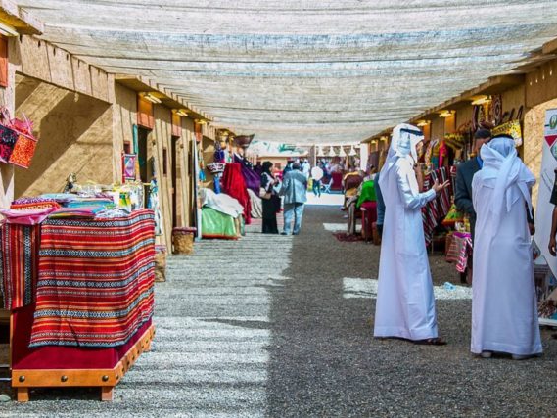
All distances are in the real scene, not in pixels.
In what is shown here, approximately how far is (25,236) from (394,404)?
2.18 m

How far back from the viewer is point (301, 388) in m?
4.41

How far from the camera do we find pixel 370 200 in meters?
14.2

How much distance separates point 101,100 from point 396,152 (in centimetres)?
377

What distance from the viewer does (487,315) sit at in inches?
203

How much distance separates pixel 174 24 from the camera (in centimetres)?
549

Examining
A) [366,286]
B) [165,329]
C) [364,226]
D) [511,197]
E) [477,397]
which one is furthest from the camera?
[364,226]

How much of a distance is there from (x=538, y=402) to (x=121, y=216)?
2.50m

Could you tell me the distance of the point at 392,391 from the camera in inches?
172

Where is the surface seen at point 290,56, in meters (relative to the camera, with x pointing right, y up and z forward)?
(0.10, 1.33, 6.73)

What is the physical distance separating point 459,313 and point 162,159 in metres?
6.22

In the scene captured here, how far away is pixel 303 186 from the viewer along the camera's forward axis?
15114mm

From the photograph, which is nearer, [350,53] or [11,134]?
[11,134]

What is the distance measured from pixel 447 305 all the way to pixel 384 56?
2.36 meters

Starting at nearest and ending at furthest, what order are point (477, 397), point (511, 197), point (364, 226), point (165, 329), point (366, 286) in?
point (477, 397) < point (511, 197) < point (165, 329) < point (366, 286) < point (364, 226)

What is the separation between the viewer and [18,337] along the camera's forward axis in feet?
14.0

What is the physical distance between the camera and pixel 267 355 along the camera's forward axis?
17.1 ft

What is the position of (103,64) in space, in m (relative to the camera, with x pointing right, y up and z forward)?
(-1.73, 1.43, 7.65)

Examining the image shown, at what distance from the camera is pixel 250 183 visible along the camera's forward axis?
721 inches

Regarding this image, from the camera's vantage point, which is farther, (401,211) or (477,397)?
(401,211)

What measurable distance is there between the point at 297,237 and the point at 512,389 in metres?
10.4

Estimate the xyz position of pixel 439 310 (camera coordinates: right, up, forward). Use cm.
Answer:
(144, -91, 693)

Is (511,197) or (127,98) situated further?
(127,98)
